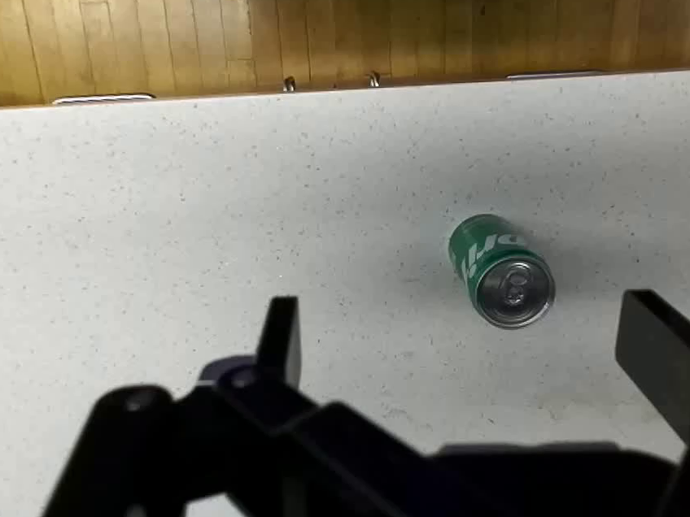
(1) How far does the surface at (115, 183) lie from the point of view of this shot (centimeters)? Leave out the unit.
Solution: 47.7
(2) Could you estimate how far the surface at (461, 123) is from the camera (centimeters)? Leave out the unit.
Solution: 46.5
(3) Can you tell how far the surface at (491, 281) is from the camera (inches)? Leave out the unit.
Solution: 15.7
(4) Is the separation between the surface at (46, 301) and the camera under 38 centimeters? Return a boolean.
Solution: False
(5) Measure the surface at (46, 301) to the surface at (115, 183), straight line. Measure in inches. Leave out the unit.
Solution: 4.9
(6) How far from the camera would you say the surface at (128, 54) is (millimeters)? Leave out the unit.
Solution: 1385
